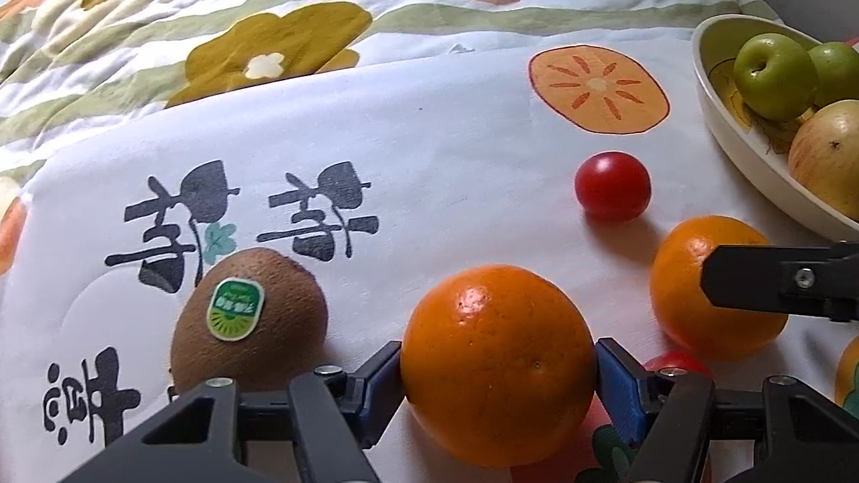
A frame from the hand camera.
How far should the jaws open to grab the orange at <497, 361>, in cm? Close to 5.2 centimetres.
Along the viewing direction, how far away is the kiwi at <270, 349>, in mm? 140 millimetres from the camera.
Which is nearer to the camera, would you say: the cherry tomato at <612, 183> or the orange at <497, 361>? Closer: the orange
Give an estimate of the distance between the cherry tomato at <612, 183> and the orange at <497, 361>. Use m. Roughly 0.116 metres in a straight line.
